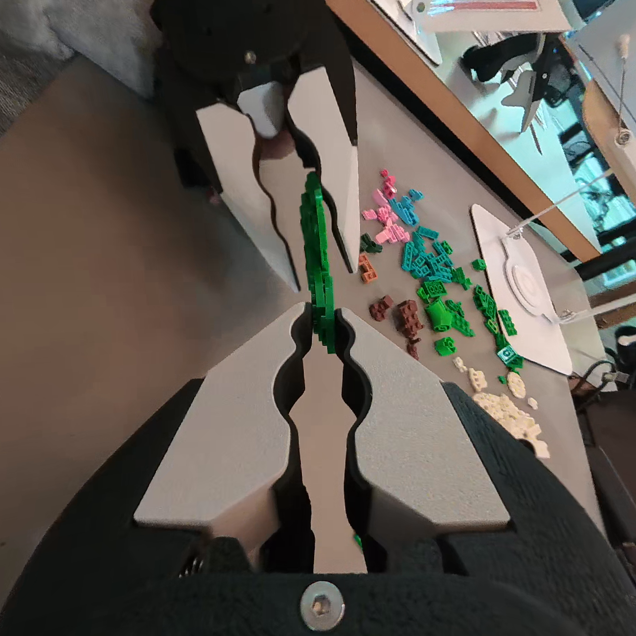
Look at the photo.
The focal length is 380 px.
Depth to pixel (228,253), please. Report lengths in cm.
24.5 cm
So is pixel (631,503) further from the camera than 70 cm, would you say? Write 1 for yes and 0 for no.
0
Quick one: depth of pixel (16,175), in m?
0.189 m
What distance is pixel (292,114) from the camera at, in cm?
19.9 cm
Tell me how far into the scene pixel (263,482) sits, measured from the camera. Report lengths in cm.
6.9 cm
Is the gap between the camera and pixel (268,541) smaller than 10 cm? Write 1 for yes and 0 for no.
0
